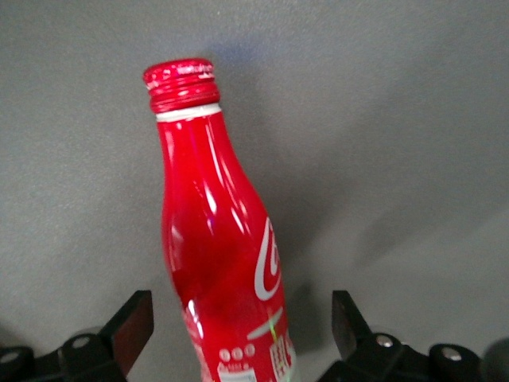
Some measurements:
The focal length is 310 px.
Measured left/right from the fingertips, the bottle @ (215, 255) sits 0.3 inches left.
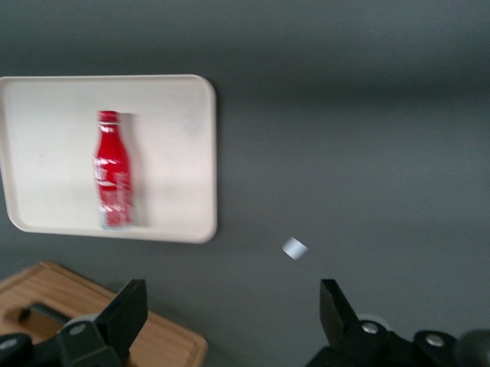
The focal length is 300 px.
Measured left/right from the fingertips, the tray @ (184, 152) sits 3.8 inches left.
